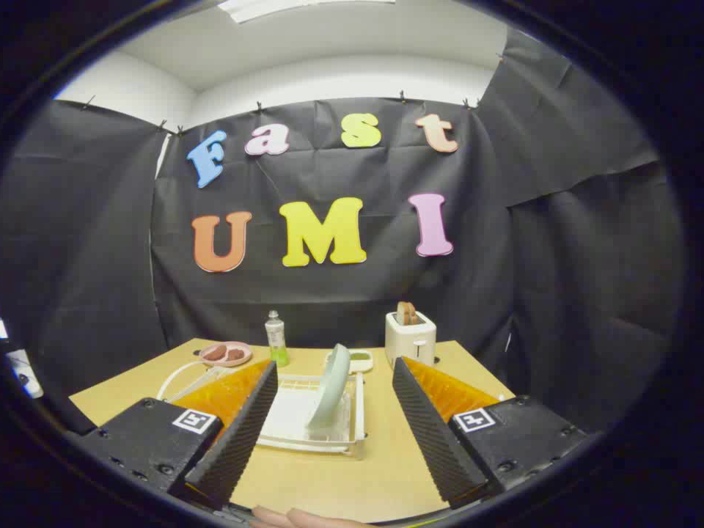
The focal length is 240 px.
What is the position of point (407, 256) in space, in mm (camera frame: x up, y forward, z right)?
(37, 952, 227)

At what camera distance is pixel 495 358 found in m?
0.929

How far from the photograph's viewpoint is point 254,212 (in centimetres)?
95.0

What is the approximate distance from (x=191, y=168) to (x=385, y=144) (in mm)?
1014

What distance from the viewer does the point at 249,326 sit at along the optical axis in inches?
36.52

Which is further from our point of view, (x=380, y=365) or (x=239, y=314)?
(x=239, y=314)

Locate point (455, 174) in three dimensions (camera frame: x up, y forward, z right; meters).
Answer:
(0.474, 0.947, 0.486)

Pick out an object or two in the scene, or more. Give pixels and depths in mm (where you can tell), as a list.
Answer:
- pink plate [227, 353]: 709 mm
- white toaster [410, 337]: 612 mm
- person [294, 518]
- tan table [331, 481]
- pale green plate [330, 389]
- white dish rack [343, 432]: 357 mm

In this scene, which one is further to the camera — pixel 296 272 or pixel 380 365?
pixel 296 272

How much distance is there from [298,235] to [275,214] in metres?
0.151

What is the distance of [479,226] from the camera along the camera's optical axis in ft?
3.123

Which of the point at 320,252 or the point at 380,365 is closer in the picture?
the point at 380,365

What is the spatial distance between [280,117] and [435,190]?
890mm

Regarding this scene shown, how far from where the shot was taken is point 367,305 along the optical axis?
0.946 metres

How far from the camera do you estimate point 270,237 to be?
0.949 m

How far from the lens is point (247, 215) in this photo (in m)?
0.947

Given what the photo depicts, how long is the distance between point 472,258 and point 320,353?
0.780 meters

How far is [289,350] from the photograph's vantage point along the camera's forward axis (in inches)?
32.49
